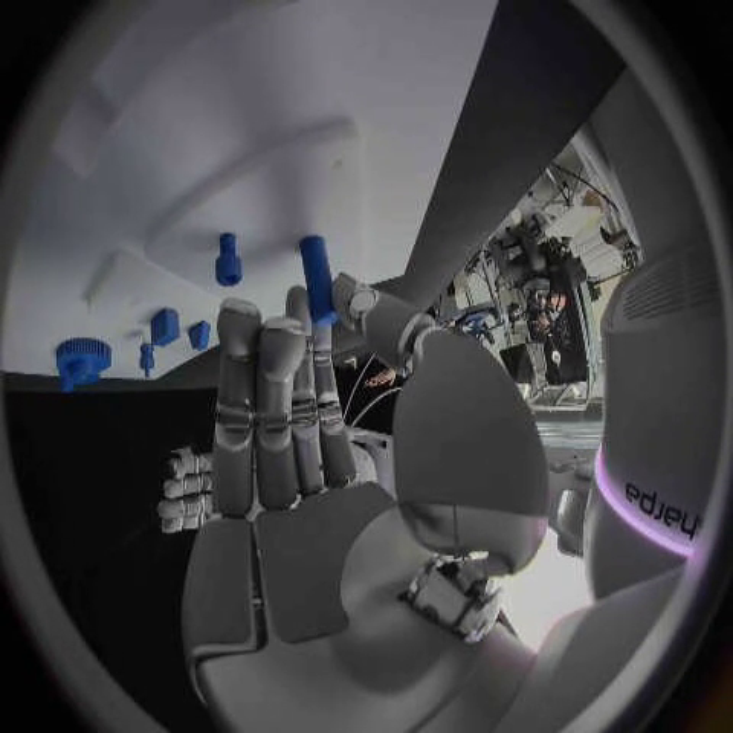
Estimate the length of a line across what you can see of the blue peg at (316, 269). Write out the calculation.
Actual span ≈ 4.4 cm
Edges: (311, 235), (325, 321)
Span in pixels = sqrt((325 - 311)^2 + (321 - 235)^2) = 87 px
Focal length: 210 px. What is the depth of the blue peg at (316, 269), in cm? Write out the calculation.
Depth = focal length * actual span / span in pixels = 210 * 4.4 / 87 = 10.6 cm
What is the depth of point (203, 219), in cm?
6.9
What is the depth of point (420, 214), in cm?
13.0
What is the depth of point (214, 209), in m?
0.068
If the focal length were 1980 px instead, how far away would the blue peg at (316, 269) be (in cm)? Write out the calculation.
Depth = focal length * actual span / span in pixels = 1980 * 4.4 / 87 = 100.1 cm
